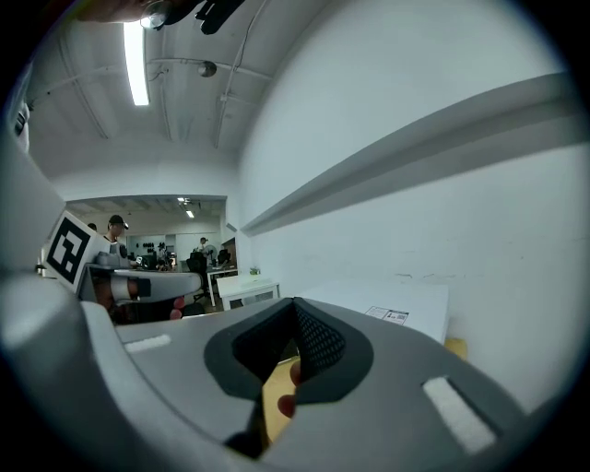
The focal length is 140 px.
Let me know the depth of the point at [409, 203]. [centimetres] A rough figure will do.

44 centimeters.

Let me know the depth of the point at [222, 145]. [centimetres] A rough figure will do.

229 centimeters.

Let me know the depth of the point at [300, 122]. [centimetres] A rough figure will do.

72 centimeters.

Let me know the depth of the point at [381, 182]. [centimetres] A rough figure will do.

53 centimeters.

Let me know the depth of the point at [247, 223]. [centimetres] A rough figure will do.

182 centimeters.

Let me know the depth of the point at [275, 216]. [centimetres] A rough figure will do.

143 centimeters.

